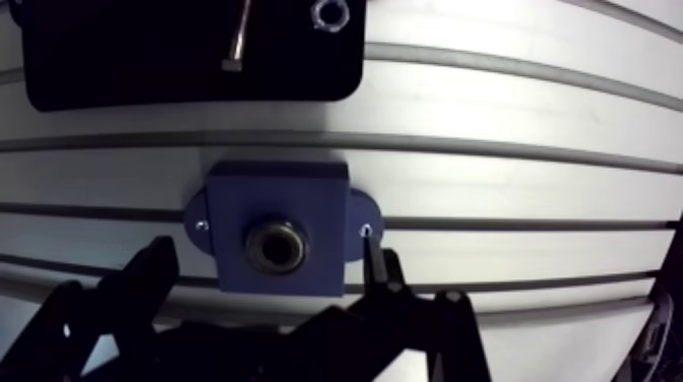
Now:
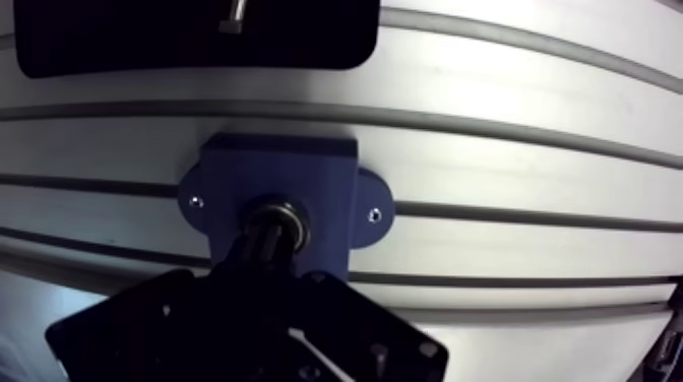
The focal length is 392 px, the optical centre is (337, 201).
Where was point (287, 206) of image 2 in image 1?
[288, 226]
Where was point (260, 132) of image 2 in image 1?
[260, 159]
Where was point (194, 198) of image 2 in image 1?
[200, 222]
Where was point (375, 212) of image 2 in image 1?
[366, 228]
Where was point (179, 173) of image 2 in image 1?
[184, 199]
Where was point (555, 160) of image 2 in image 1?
[530, 171]
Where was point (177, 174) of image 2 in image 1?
[182, 200]
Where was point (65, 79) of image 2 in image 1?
[71, 112]
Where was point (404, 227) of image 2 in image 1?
[393, 239]
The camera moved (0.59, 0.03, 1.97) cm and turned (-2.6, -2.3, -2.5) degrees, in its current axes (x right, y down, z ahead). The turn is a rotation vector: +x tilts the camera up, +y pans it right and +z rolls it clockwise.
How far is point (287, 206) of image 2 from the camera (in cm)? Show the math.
Match in image 1: (288, 226)
Lens distortion: small
Corrected for the turn = (288, 226) rotated by (2.6, 2.3, 2.5) degrees = (303, 206)
Disparity in x = 303 - 287 = 16 px
Pixels from centre = 303 - 337 = -34 px
Depth = (focal length * move right - pixels from centre * move ahead) / disparity = (392 * 0.59 - (-34) * 1.97) / 16 = (231.28 - (-66.98)) / 16 = 298.26 / 16 = 18.6 cm
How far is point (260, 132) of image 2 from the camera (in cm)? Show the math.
Match in image 1: (260, 159)
Lens distortion: small
Corrected for the turn = (260, 159) rotated by (2.6, 2.3, 2.5) degrees = (278, 138)
Disparity in x = 278 - 260 = 18 px
Pixels from centre = 278 - 337 = -59 px
Depth = (focal length * move right - pixels from centre * move ahead) / disparity = (392 * 0.59 - (-59) * 1.97) / 18 = (231.28 - (-116.23)) / 18 = 347.51 / 18 = 19.3 cm
